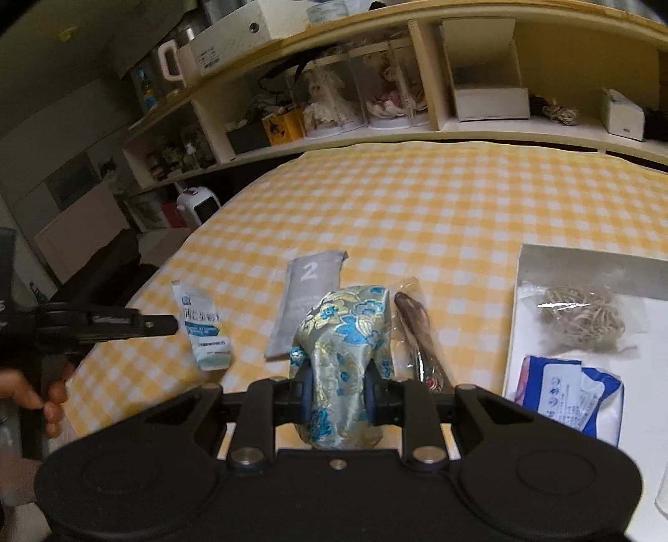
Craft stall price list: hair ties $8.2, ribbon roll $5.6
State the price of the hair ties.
The hair ties cost $8.2.

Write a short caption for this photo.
Gripper holding a floral pouch over a checked tablecloth

Please verify whether the lens is less than 14 centimetres from the cellophane packet located at [418, 329].
No.

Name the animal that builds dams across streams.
The beaver

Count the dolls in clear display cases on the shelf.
Two

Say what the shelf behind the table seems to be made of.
It seems to be made of wood.

